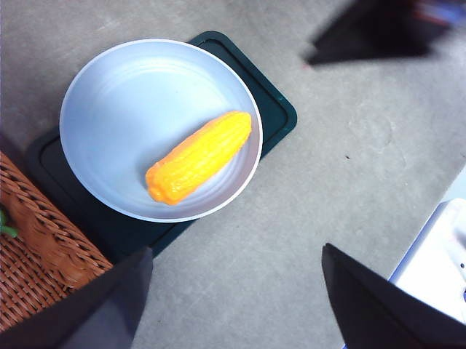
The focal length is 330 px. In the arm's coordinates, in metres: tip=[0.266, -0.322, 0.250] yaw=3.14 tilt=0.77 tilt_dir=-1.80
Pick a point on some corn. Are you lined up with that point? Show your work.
Corn: pixel (199, 156)
Spot straight below the gripper: (191, 289)
Offset right in the picture ≈ -0.001 m
Offset up in the picture ≈ 0.126 m
Picture right, in the arm's axes = (cos(yaw), sin(yaw)) = (cos(3.14), sin(3.14)) = (-1.000, 0.002)
Picture up, in the arm's axes = (-sin(yaw), cos(yaw)) = (-0.002, -1.000)
Move = offset right × picture right + offset up × picture up = -0.001 × (-1.000, 0.002) + 0.126 × (-0.002, -1.000) = (0.001, -0.126) m
Target = tip + move = (0.266, -0.322) + (0.001, -0.126) = (0.267, -0.448) m
Distance to move = √(0.001² + (-0.126)²) = 0.126 m
Lined up (within 0.02 m)? 0.126 ≥ 0.02, so no
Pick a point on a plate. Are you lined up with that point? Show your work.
Plate: pixel (145, 94)
Spot straight below the gripper: (191, 289)
Offset right in the picture ≈ -0.062 m
Offset up in the picture ≈ 0.209 m
Picture right, in the arm's axes = (cos(yaw), sin(yaw)) = (cos(3.14), sin(3.14)) = (-1.000, 0.002)
Picture up, in the arm's axes = (-sin(yaw), cos(yaw)) = (-0.002, -1.000)
Move = offset right × picture right + offset up × picture up = -0.062 × (-1.000, 0.002) + 0.209 × (-0.002, -1.000) = (0.062, -0.209) m
Target = tip + move = (0.266, -0.322) + (0.062, -0.209) = (0.328, -0.531) m
Distance to move = √(0.062² + (-0.209)²) = 0.218 m
Lined up (within 0.02 m)? 0.218 ≥ 0.02, so no
